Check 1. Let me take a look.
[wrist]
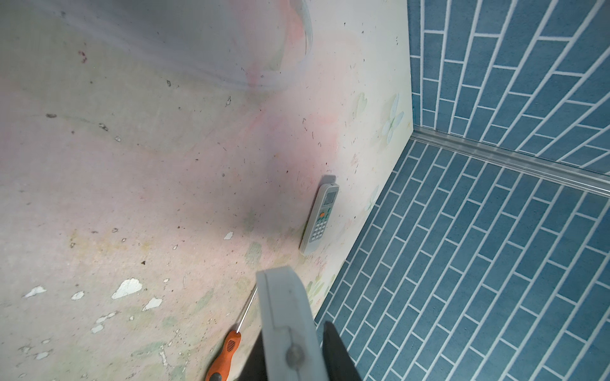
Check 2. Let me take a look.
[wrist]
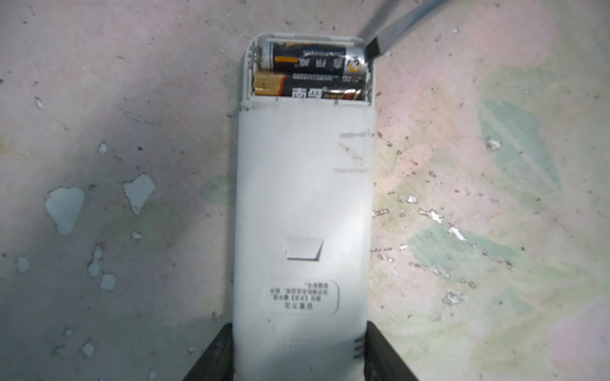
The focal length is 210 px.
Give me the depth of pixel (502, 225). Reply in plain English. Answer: I'd say 9.7 cm.
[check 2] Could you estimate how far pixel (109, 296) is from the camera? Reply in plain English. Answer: Looks like 9.9 cm.
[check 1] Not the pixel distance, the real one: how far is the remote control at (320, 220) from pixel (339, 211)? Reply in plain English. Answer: I get 12.2 cm.
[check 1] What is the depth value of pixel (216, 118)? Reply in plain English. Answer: The depth is 18.3 cm.
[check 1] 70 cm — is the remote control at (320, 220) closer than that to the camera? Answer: yep
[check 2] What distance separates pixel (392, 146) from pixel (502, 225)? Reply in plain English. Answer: They're about 6.0 cm apart.
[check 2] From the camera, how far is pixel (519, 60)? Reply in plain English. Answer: Depth: 9.6 cm.
